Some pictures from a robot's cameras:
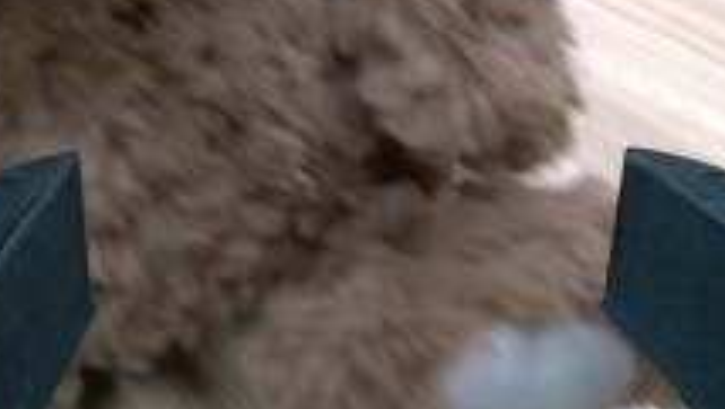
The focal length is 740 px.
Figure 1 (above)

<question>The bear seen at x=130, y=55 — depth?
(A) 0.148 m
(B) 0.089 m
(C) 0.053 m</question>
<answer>(A)</answer>
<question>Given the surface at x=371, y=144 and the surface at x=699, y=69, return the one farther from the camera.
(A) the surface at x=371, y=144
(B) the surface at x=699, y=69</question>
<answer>(B)</answer>
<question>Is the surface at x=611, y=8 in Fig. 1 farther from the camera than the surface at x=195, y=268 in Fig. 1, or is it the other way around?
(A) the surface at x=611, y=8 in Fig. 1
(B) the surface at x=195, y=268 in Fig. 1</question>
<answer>(A)</answer>
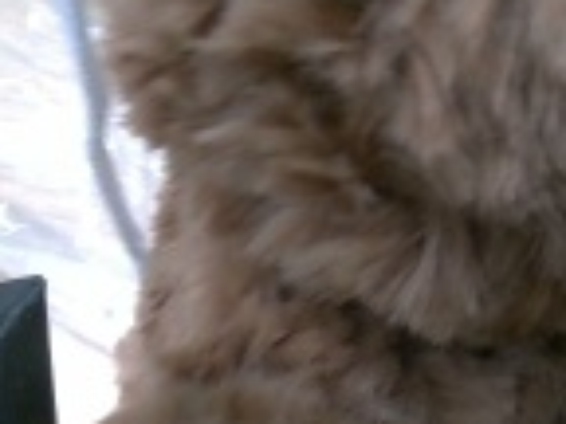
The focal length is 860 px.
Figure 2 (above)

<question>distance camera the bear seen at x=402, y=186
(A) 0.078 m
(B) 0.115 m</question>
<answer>(A)</answer>
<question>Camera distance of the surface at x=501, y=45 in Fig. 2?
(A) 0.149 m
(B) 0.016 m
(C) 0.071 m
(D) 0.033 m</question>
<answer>(C)</answer>
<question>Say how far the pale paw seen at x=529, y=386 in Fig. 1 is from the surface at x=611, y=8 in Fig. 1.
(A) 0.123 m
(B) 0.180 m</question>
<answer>(B)</answer>
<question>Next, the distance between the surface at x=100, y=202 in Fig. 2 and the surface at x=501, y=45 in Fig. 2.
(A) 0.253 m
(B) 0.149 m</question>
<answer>(A)</answer>
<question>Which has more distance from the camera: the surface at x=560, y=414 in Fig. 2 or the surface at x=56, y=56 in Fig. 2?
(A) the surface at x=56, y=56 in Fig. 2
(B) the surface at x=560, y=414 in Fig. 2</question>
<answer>(A)</answer>
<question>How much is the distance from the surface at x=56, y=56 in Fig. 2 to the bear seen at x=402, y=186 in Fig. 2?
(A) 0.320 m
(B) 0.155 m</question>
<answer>(A)</answer>
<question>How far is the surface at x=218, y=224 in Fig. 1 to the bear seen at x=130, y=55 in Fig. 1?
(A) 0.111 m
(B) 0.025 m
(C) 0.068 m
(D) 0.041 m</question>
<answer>(D)</answer>
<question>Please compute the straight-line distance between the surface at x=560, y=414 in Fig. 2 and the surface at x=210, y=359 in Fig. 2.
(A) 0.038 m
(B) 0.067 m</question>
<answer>(A)</answer>
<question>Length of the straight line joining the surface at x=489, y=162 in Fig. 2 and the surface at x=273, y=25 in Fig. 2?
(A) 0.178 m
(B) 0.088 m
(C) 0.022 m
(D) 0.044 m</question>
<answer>(C)</answer>
